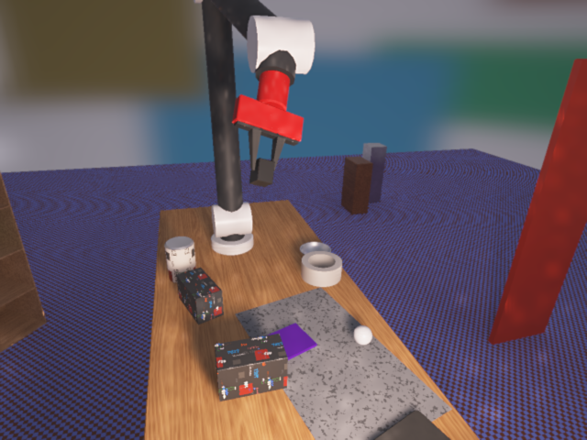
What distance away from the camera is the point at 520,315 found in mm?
1880

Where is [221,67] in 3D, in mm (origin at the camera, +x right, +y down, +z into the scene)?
(-197, -418, 1007)

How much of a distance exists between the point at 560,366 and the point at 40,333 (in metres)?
2.62

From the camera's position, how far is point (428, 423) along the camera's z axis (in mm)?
613

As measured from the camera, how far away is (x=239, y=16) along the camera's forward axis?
788 millimetres

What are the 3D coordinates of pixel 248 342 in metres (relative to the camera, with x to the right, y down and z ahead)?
(-0.085, 0.229, 0.689)

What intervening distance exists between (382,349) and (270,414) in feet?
0.92

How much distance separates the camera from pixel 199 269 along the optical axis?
3.045 ft

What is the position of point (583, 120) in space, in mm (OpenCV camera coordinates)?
(1167, -400, 1479)

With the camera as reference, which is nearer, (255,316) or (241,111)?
(241,111)

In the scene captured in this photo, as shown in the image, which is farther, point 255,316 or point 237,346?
point 255,316

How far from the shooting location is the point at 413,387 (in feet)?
2.28

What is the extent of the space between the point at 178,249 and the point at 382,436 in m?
0.63

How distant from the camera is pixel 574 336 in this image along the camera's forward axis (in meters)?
1.99

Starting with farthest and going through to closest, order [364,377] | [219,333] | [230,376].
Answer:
[219,333] → [364,377] → [230,376]

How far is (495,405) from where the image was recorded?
157.7cm

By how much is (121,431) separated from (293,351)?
3.574 feet

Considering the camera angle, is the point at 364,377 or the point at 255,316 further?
the point at 255,316

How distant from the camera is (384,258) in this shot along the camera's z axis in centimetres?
271.1

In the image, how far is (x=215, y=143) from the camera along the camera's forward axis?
3.499 feet

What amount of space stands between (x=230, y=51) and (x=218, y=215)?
0.46 meters

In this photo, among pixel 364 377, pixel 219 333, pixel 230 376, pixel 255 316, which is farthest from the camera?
pixel 255 316

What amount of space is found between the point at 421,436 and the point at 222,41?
39.54 inches
